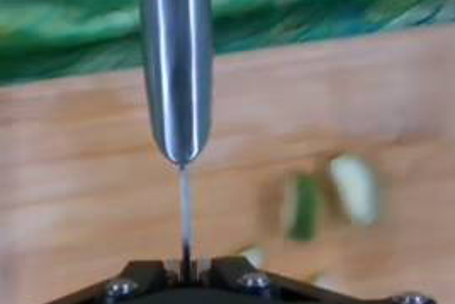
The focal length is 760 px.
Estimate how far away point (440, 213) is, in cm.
38.7
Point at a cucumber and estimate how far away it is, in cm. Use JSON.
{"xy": [299, 196], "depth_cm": 38.1}
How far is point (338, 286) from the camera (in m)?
0.38
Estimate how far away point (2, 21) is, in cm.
35.5
